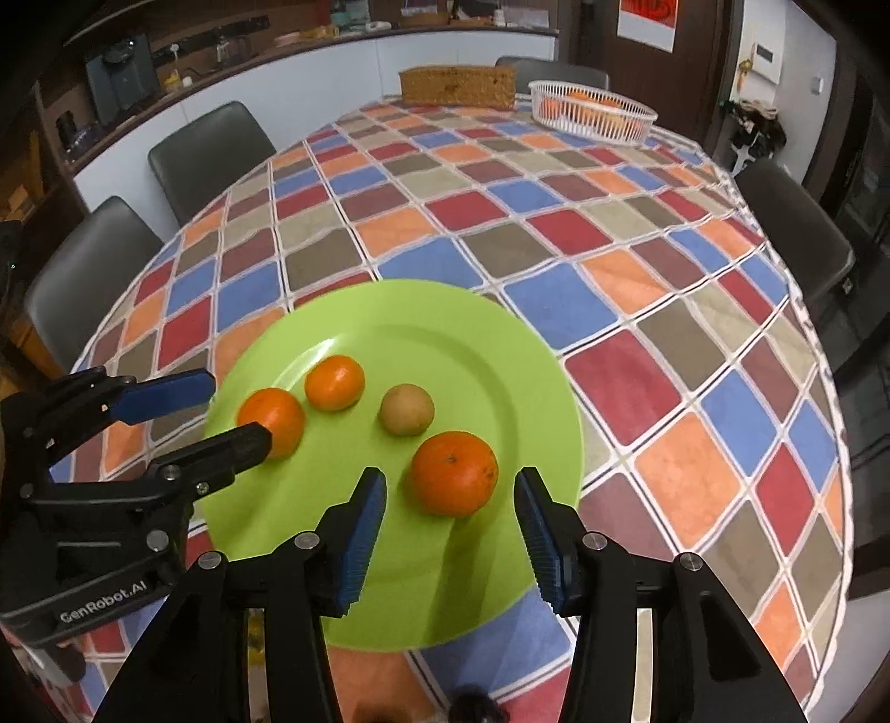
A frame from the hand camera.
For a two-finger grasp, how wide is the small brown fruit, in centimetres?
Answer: 2.8
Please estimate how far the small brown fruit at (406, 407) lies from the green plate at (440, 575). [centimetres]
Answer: 8.3
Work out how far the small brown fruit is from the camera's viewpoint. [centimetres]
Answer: 17.0
